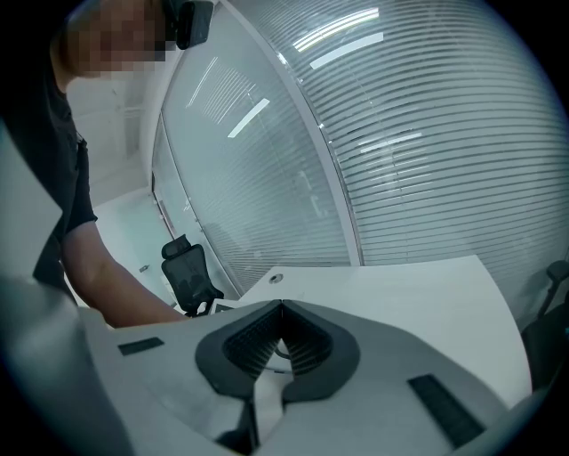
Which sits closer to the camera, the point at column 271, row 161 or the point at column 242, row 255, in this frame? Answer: The point at column 271, row 161
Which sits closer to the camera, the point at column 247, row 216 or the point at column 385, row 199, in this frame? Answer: The point at column 385, row 199
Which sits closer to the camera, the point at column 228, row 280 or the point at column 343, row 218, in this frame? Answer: The point at column 343, row 218
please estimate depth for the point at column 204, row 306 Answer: 1010 millimetres
